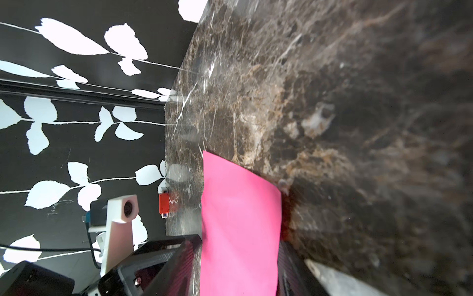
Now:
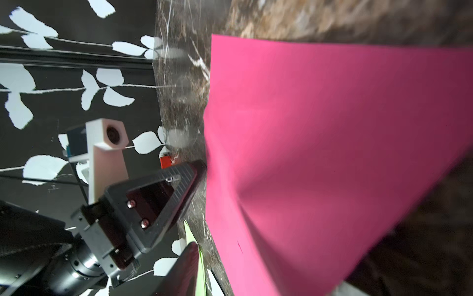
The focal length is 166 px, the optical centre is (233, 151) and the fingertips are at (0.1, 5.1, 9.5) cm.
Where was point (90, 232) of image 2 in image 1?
out of view
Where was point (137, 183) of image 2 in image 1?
[144, 262]
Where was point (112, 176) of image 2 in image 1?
[121, 245]
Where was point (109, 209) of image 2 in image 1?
[119, 285]
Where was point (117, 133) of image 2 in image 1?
[131, 206]
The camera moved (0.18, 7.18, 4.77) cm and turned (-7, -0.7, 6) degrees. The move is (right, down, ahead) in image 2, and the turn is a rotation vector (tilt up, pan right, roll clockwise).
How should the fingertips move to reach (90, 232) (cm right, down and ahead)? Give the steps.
Same point in image 1: out of view, so can't triangulate
Depth: about 13.4 cm
Right of the camera: about -11.7 cm
Down from the camera: about 6.1 cm
Offset = (right, down, depth) - fingertips = (-11.7, 6.1, 13.4) - (0.1, 5.1, 9.5) = (-11.8, 1.0, 3.9) cm
Is that point where the fingertips would close? no
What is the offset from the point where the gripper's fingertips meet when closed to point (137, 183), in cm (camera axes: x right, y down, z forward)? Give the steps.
Same point in image 1: (144, 262)
Lens distortion: small, but non-square pixels can throw off triangulation
Depth: about 15.0 cm
Right of the camera: about -8.8 cm
Down from the camera: about 2.6 cm
Offset = (right, down, depth) - fingertips = (-8.8, 2.6, 15.0) - (0.1, 5.1, 9.5) = (-8.9, -2.5, 5.5) cm
Is that point where the fingertips would close? no
